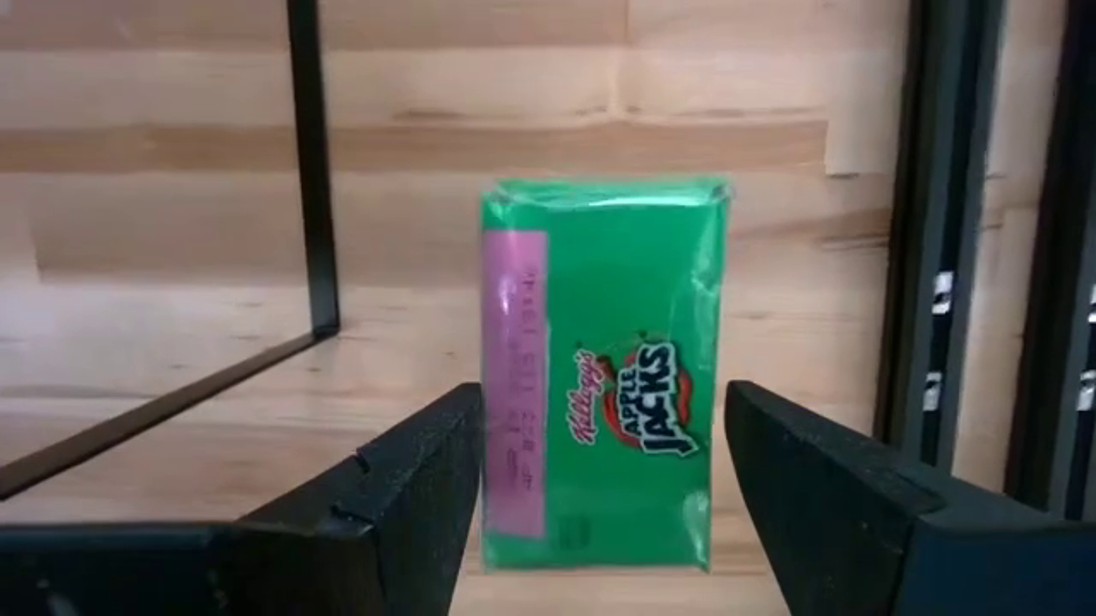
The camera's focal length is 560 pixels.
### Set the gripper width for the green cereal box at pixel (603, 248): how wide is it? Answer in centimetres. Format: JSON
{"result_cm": 4.2}

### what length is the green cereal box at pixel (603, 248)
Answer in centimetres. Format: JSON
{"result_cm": 7.1}

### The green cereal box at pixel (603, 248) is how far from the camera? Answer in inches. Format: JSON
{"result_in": 3.9}

